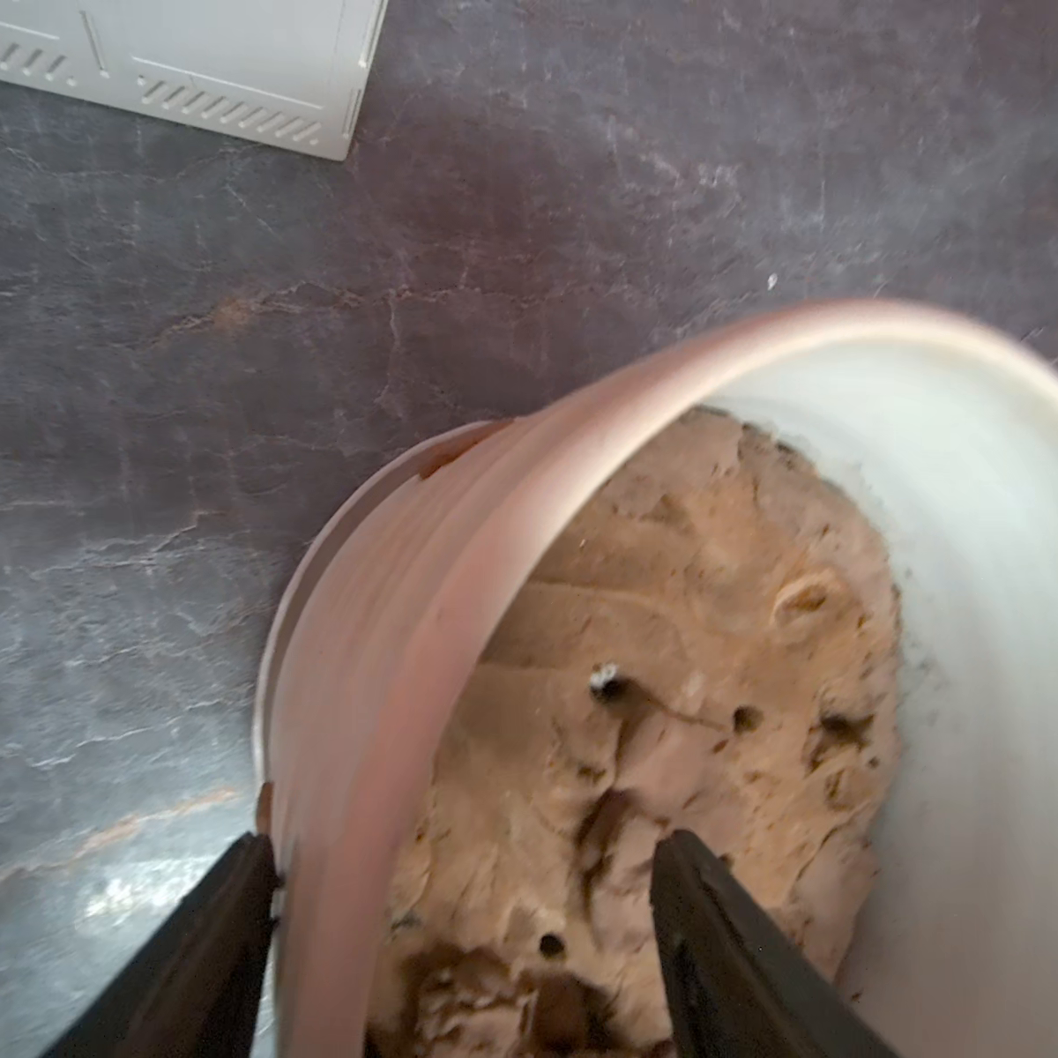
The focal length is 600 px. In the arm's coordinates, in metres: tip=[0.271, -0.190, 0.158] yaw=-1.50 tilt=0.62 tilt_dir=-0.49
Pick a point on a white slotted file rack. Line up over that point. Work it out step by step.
White slotted file rack: at (244, 68)
Going straight down, the gripper lands at: (331, 681)
Offset right in the image ≈ -0.034 m
Offset up in the image ≈ 0.196 m
Image right, in the arm's axes = (cos(yaw), sin(yaw)) = (cos(-1.50), sin(-1.50)) = (0.071, -0.997)
Image up, in the arm's axes = (-sin(yaw), cos(yaw)) = (0.997, 0.071)
Move = offset right × image right + offset up × image up = -0.034 × (0.071, -0.997) + 0.196 × (0.997, 0.071) = (0.193, 0.048) m
New position = tip + move = (0.271, -0.190) + (0.193, 0.048) = (0.464, -0.142) m
Distance to move = √(0.193² + 0.048²) = 0.199 m
Lined up to begin with (within 0.02 m)? 0.199 ≥ 0.02, so no
